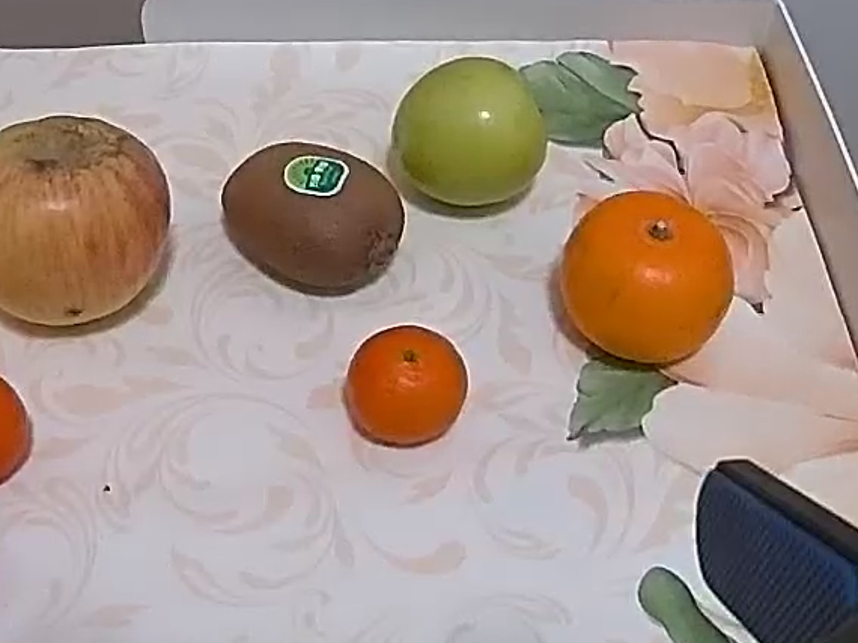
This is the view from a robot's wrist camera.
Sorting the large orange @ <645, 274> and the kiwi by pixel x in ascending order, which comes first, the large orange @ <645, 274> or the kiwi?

The kiwi

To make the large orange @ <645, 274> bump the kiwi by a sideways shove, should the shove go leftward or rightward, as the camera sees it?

Leftward

